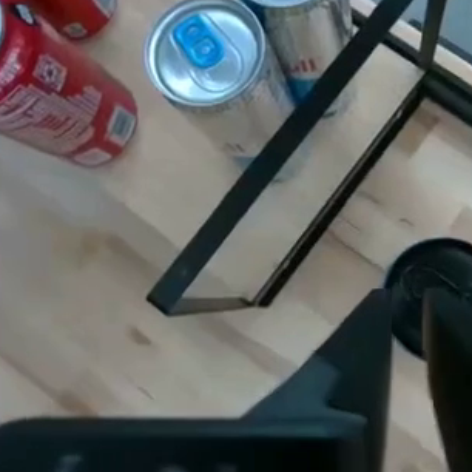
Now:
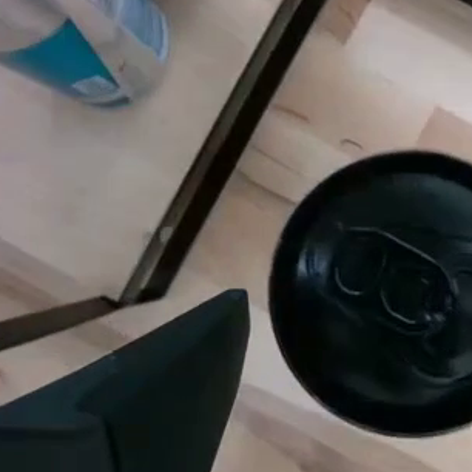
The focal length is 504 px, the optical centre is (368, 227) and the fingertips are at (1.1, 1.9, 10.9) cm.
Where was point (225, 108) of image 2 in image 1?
[336, 191]
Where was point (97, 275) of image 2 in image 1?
[240, 283]
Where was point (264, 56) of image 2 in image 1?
[362, 162]
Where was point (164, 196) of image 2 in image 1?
[291, 240]
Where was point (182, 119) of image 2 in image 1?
[312, 195]
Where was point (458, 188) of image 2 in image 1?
out of view
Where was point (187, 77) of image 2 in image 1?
[317, 170]
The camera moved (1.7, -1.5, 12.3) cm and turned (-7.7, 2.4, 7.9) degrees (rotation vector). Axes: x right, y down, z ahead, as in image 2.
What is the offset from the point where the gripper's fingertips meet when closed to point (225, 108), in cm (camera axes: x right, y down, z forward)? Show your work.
Match in image 1: (336, 191)
Lens distortion: small
With the camera's turn undone = (336, 191) rotated by (7.7, -2.4, -7.9) degrees = (304, 128)
Disparity in x = 304 - 225 = 79 px
Pixels from centre = 304 - 368 = -64 px
Depth = (focal length · move right - pixels from centre · move ahead) / disparity = (504 · 1.7 - (-64) · 12.3) / 79 = (856.8 - (-787.2)) / 79 = 1644 / 79 = 20.8 cm
Right of the camera = (x - centre x) · depth / focal length = (225 - 368) · 20.8 / 504 = -5.9 cm
Down from the camera = (y - centre y) · depth / focal length = (108 - 227) · 20.8 / 504 = -4.9 cm
From the fingertips = (right, down, depth) - fingertips = (-5.9, -4.9, 20.8) - (1.1, 1.9, 10.9) = (-7.0, -6.8, 9.9) cm
Would the fingertips close on that exact spot? no
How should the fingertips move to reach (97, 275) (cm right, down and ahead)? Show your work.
Match in image 1: (240, 283)
Lens distortion: small
With the camera's turn undone = (240, 283) rotated by (7.7, -2.4, -7.9) degrees = (223, 234)
Disparity in x = 223 - 97 = 126 px
Pixels from centre = 223 - 368 = -145 px
Depth = (focal length · move right - pixels from centre · move ahead) / disparity = (504 · 1.7 - (-145) · 12.3) / 126 = (856.8 - (-1783.5)) / 126 = 2640.3 / 126 = 21.0 cm
Right of the camera = (x - centre x) · depth / focal length = (97 - 368) · 21.0 / 504 = -11.3 cm
Down from the camera = (y - centre y) · depth / focal length = (275 - 227) · 21.0 / 504 = 2.0 cm
From the fingertips = (right, down, depth) - fingertips = (-11.3, 2.0, 21.0) - (1.1, 1.9, 10.9) = (-12.4, 0.1, 10.1) cm
Would the fingertips close on that exact spot? no
